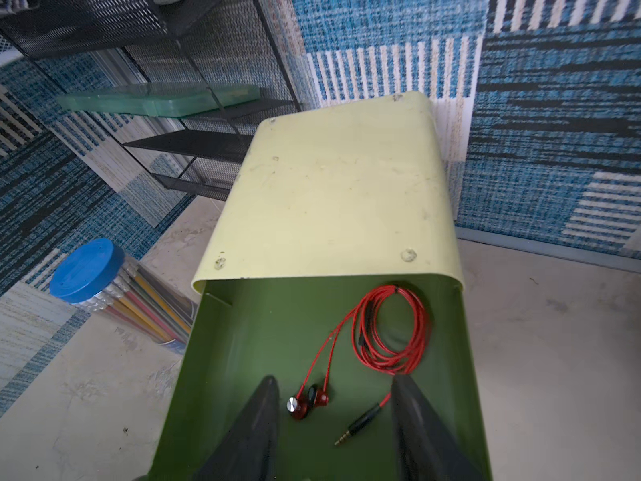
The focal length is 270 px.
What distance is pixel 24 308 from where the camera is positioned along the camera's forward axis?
52.8 centimetres

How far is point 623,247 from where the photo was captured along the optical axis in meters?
0.34

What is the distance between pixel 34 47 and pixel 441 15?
1.637 ft

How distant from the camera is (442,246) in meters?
0.16

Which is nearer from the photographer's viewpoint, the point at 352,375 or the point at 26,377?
the point at 352,375

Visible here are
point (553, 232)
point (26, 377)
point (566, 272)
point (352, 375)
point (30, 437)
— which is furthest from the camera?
point (26, 377)

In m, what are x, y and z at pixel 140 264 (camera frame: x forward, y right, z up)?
(0.335, -0.212, -0.026)

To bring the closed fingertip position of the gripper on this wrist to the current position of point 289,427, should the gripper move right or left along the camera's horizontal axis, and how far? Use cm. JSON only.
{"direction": "left", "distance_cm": 2.9}

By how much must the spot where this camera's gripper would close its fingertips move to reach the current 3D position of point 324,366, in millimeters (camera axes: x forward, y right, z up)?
(123, -3, -44)

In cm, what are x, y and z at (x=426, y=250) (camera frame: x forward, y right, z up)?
(16.3, 6.6, -0.6)

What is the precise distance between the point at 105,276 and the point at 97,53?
0.47m

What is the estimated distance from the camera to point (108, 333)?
1.701 ft

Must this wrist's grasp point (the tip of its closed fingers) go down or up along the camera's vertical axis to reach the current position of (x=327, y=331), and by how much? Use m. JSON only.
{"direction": "down", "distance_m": 0.022}

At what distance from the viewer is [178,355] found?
0.45m

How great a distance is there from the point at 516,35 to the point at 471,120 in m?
0.09

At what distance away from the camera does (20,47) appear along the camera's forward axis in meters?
0.38

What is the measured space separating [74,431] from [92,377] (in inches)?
2.85

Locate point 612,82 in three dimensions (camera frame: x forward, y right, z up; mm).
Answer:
(240, 281, 141)

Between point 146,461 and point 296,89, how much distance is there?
1.719 feet

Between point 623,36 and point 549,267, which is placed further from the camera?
point 549,267

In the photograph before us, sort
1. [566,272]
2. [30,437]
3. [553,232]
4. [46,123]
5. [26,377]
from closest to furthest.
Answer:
[566,272], [553,232], [30,437], [46,123], [26,377]

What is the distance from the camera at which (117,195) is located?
2.012 ft

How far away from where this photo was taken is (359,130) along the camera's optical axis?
0.25 m

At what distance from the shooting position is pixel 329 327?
23.3 centimetres

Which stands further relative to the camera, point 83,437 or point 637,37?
point 83,437

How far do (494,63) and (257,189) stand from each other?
0.28m

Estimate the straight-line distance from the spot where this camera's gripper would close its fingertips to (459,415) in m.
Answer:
0.12
